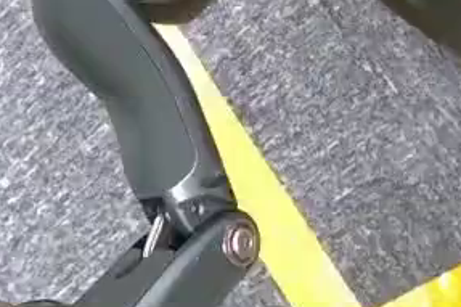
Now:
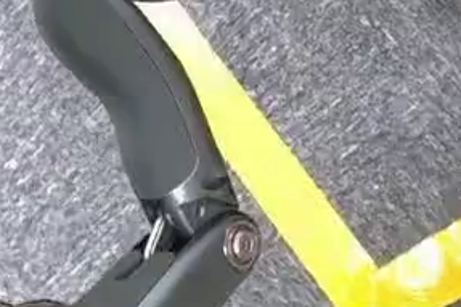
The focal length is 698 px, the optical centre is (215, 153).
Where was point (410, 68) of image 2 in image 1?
[409, 116]
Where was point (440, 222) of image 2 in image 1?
[430, 272]
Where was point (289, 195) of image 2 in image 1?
[281, 234]
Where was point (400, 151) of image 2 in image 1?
[394, 198]
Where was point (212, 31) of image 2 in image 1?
[214, 64]
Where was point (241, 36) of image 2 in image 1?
[243, 71]
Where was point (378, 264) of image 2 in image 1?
out of view
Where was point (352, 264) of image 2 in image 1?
out of view
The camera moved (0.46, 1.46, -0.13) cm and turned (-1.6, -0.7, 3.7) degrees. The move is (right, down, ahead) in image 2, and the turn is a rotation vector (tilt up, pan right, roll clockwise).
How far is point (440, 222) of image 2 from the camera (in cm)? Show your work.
In image 1: (430, 272)
Lens distortion: small
Without the rotation = (430, 272) rotated by (1.6, 0.7, -3.7) degrees = (445, 238)
Shift in y = 238 - 222 = 16 px
Pixels from centre = 238 - 153 = 85 px
Depth = (focal length * move down - pixels from centre * move ahead) / shift = (698 * 1.46 - 85 * (-0.13)) / 16 = (1019.08 - (-11.05)) / 16 = 1030.13 / 16 = 64.4 cm
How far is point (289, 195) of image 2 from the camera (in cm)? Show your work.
In image 1: (281, 234)
Lens distortion: small
Without the rotation = (281, 234) rotated by (1.6, 0.7, -3.7) degrees = (294, 210)
Shift in y = 210 - 195 = 15 px
Pixels from centre = 210 - 153 = 57 px
Depth = (focal length * move down - pixels from centre * move ahead) / shift = (698 * 1.46 - 57 * (-0.13)) / 15 = (1019.08 - (-7.41)) / 15 = 1026.49 / 15 = 68.4 cm
